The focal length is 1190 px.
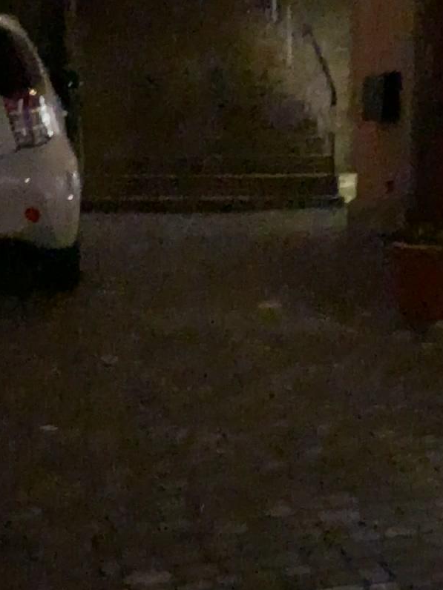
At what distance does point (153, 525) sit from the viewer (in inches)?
127

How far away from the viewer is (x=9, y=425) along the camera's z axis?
4.09m

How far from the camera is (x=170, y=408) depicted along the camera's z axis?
13.8ft

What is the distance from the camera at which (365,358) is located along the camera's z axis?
189 inches

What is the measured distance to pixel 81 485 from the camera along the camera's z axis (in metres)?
3.51

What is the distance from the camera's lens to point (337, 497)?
133 inches
